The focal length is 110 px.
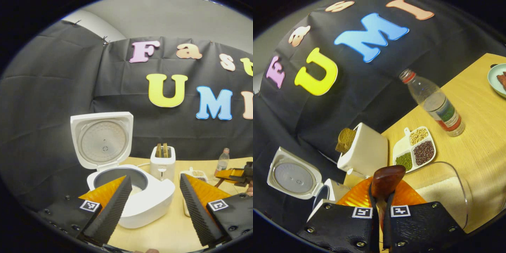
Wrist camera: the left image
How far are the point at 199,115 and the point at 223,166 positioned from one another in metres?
0.529

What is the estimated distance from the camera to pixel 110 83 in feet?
3.250

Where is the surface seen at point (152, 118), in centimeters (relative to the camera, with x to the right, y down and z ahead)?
(21.9, -7.6, 91.2)

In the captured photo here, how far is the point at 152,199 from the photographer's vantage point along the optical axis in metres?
0.254

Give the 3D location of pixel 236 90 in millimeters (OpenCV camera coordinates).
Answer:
(946, -393, 582)

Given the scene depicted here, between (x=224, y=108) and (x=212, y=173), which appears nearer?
(x=212, y=173)

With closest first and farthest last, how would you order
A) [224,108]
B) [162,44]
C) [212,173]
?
1. [212,173]
2. [224,108]
3. [162,44]

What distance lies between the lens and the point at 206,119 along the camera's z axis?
0.747 metres

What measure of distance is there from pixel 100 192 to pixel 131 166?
0.437 metres

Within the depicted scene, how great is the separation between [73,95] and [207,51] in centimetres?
131.5

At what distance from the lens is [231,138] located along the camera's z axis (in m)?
0.659

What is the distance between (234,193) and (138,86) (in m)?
1.119

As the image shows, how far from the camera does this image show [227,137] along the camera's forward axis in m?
0.674

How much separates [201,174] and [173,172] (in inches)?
8.88

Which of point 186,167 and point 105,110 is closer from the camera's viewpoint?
point 186,167

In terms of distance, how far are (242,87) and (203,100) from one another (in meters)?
0.503

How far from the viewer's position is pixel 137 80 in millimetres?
910

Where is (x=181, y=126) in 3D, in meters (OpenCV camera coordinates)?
(0.450, -0.003, 0.843)

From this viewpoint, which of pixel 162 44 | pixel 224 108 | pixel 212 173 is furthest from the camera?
pixel 162 44

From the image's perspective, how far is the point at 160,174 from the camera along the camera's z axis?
52.6cm

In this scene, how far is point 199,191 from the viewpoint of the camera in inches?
3.03

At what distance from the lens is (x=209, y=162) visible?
0.666 metres

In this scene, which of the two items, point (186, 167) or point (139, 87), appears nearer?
point (186, 167)
